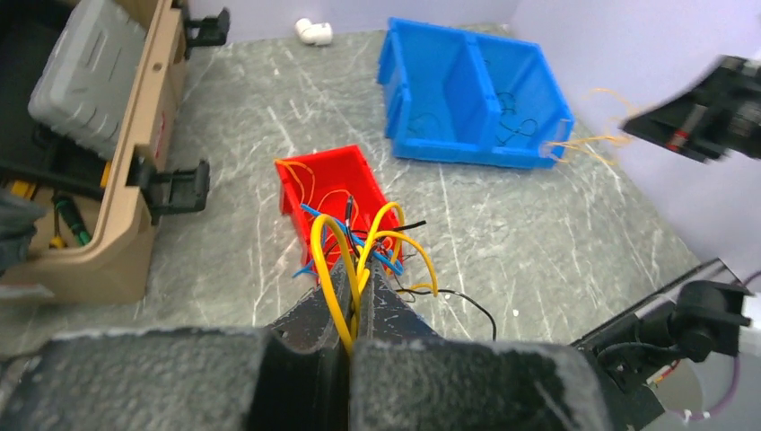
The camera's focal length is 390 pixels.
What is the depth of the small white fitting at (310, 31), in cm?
72.9
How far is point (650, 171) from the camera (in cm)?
79.6
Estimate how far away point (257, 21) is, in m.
0.698
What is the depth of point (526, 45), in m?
0.733
